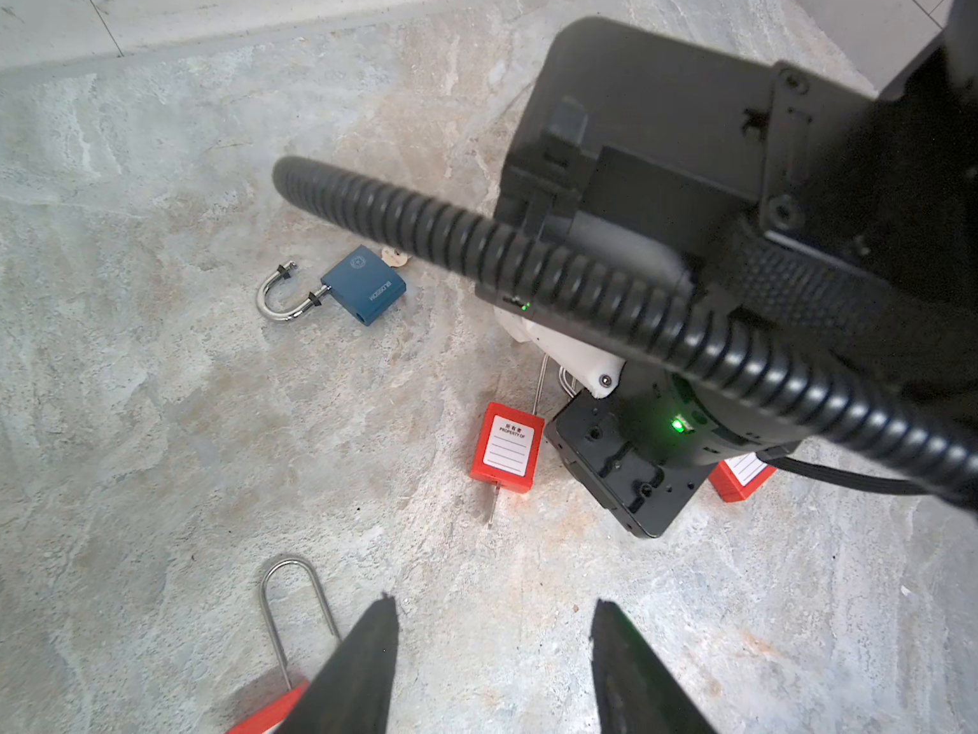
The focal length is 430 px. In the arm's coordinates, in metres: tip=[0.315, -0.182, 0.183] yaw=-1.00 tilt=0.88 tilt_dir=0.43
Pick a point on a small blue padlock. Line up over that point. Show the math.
Small blue padlock: pixel (364, 284)
Going straight down, the gripper lands at: (438, 592)
Gap right in the image ≈ -0.061 m
Gap up in the image ≈ 0.182 m
Image right, in the arm's axes = (cos(yaw), sin(yaw)) = (cos(-1.00), sin(-1.00)) = (0.540, -0.841)
Image up, in the arm's axes = (-sin(yaw), cos(yaw)) = (0.841, 0.540)
Move = gap right · image right + gap up · image up = -0.061 · (0.540, -0.841) + 0.182 · (0.841, 0.540) = (0.120, 0.150) m
New position = tip + move = (0.315, -0.182) + (0.120, 0.150) = (0.435, -0.032) m
Distance to move = √(0.120² + 0.150²) = 0.192 m
Already lined up (within 0.02 m)? 0.192 ≥ 0.02, so no
